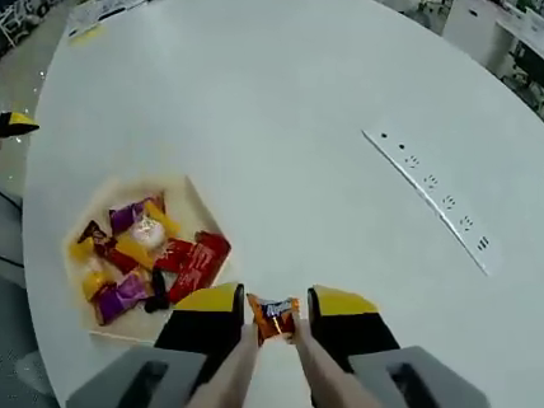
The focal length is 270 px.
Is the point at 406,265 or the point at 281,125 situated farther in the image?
the point at 281,125

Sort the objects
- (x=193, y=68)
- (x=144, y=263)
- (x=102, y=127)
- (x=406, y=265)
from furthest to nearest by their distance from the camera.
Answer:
(x=193, y=68) → (x=102, y=127) → (x=406, y=265) → (x=144, y=263)

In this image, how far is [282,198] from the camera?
335 mm

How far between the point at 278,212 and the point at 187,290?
5.55 inches

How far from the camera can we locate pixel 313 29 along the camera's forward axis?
0.581 meters

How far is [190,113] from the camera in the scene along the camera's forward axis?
411 millimetres

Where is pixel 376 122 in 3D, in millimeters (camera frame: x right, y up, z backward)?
(174, 131, -406)

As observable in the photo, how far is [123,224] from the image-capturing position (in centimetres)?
28.7

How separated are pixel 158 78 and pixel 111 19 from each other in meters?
0.609

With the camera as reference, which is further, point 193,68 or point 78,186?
point 193,68

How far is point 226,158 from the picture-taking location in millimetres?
366

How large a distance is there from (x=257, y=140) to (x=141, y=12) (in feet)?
2.658

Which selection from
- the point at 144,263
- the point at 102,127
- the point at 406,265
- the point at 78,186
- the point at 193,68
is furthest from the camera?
the point at 193,68

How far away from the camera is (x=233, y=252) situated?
300 millimetres

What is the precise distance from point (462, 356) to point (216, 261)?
312 mm

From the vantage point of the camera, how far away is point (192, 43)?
538 millimetres

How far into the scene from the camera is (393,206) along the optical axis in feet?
1.080

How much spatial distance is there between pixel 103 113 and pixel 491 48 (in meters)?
2.468

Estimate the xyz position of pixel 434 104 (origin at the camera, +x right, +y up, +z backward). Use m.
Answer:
(0.325, 0.189, -0.439)

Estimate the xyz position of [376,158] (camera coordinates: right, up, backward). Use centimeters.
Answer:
(15.4, 6.4, -36.9)

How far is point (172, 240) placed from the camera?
11.23 inches

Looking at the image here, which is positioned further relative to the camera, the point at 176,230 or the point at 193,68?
the point at 193,68

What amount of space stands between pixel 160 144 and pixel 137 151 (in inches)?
1.53
